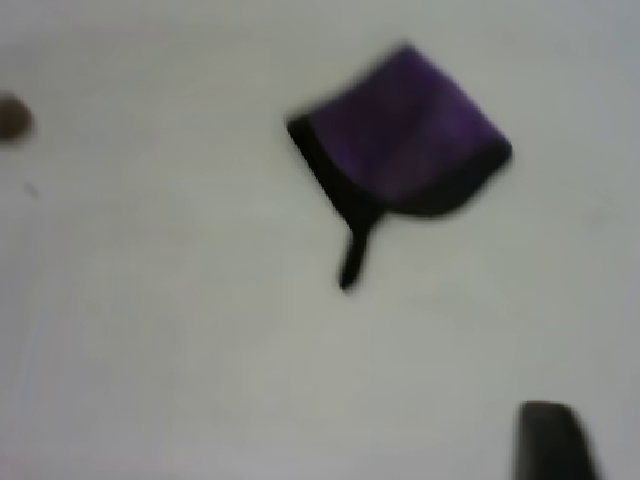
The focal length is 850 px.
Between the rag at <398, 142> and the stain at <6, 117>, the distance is 26.3 cm.
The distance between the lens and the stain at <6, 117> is 58.4 cm.
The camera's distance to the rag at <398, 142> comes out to 57.1 cm.
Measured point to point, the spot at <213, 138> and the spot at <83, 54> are 11.2 cm apart.
